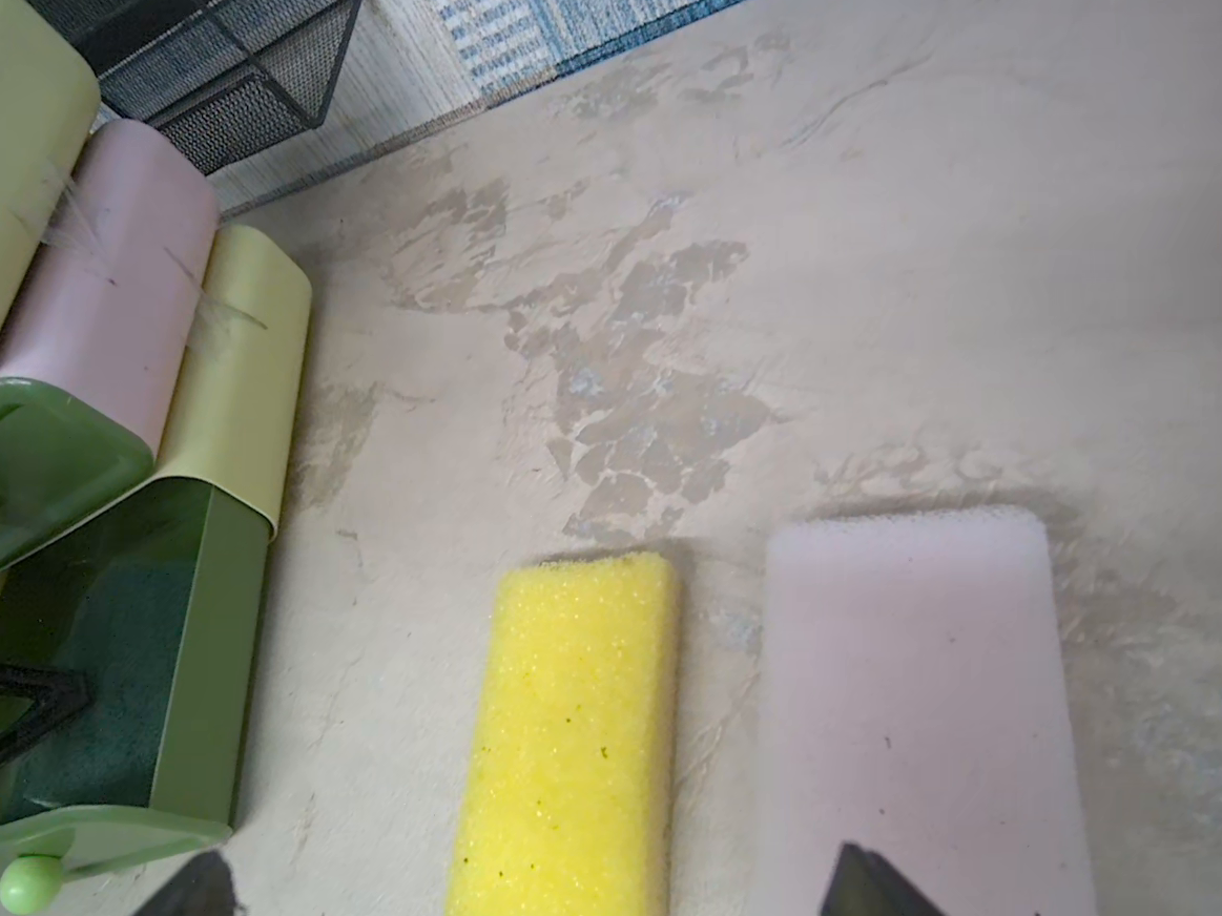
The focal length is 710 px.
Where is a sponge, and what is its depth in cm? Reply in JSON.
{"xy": [561, 853], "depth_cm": 21.7}
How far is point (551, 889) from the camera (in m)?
0.21
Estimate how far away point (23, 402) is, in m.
0.30
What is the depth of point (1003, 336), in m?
0.24
